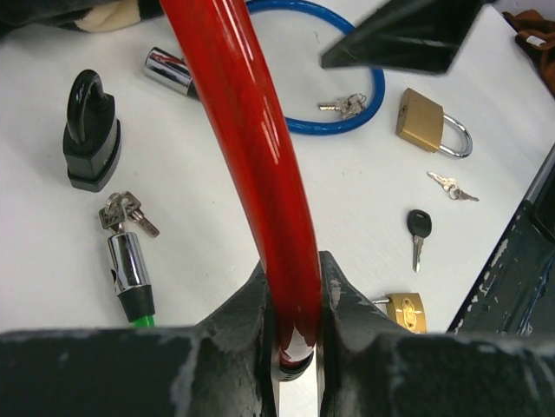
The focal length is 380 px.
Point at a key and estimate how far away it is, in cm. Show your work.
Pixel: (132, 204)
Edges: (122, 193), (151, 236)
Span in pixels = sqrt((151 - 122)^2 + (236 - 193)^2) = 52 px
Physical span ≈ 3.9 cm
Distance = focal length * physical span / span in pixels = 380 * 3.9 / 52 = 28.5 cm
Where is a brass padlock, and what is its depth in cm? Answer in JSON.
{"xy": [422, 117], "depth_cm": 41.9}
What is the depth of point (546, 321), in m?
0.40
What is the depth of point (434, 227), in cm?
38.7
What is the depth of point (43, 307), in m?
0.24
